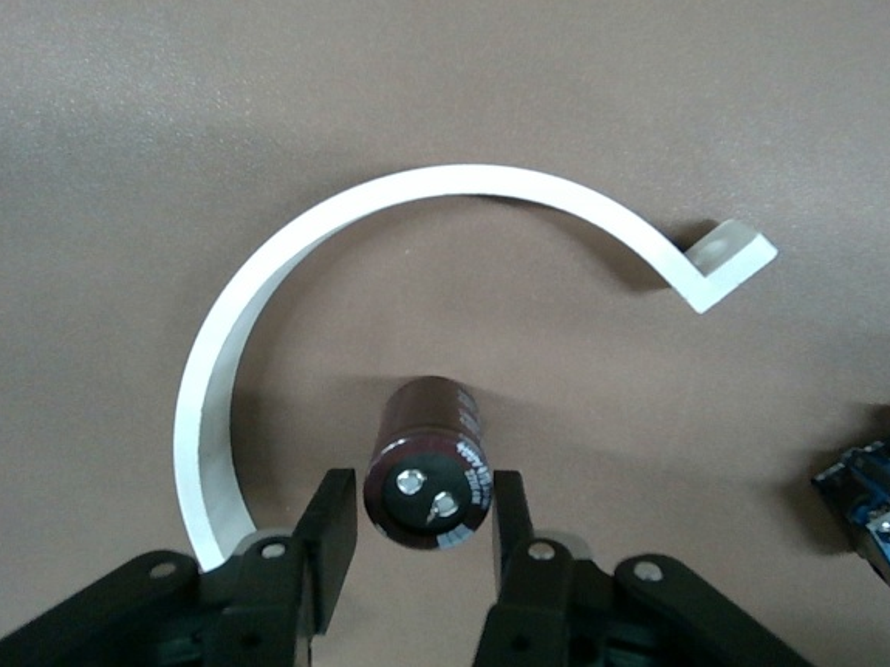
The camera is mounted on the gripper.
Is it accurate to tell a viewer of this photo that the capacitor at (x=429, y=465) sits on the right side of the white curved clamp at (x=270, y=282)? Answer: Yes.
Suppose the white curved clamp at (x=270, y=282) gets bumped rightward in the photo. Does that move it toward the centre? Answer: Yes.
Printing this photo line by line beginning at the top, would the capacitor at (x=429, y=465) start printing earlier than the white curved clamp at (x=270, y=282)? Answer: No.
